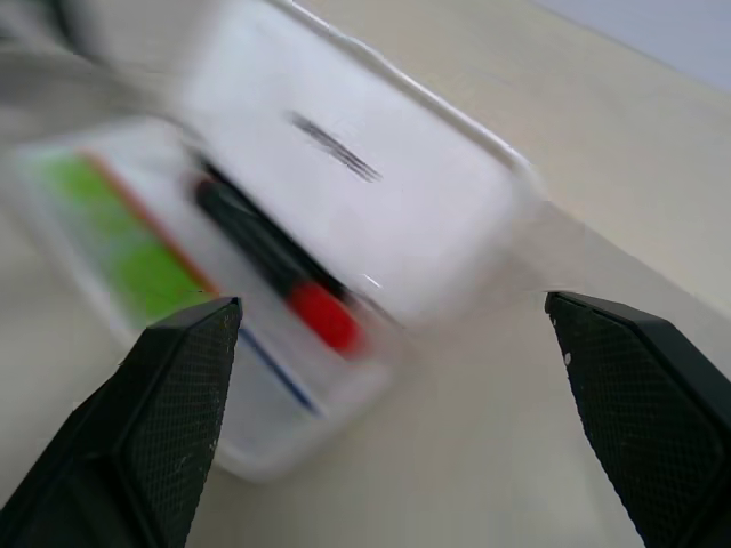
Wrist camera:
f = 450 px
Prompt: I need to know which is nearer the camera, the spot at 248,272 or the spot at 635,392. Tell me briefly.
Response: The spot at 635,392, I think.

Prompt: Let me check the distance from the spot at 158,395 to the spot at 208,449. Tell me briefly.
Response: Approximately 2.2cm.

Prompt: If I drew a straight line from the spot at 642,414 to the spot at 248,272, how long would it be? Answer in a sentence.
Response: The distance is about 18.8cm.

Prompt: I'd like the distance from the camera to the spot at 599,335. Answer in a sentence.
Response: Its depth is about 8.1cm.

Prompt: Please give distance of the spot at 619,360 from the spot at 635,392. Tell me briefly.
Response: About 0.6cm.

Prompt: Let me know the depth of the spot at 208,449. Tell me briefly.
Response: Somewhere near 7.9cm.

